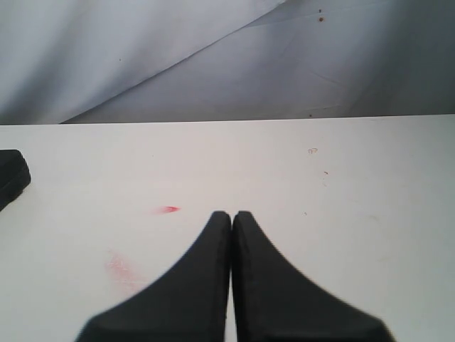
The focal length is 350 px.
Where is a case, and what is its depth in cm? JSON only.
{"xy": [11, 175], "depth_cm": 47.9}
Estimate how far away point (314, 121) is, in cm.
66.3
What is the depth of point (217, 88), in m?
0.988
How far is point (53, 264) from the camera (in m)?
0.388
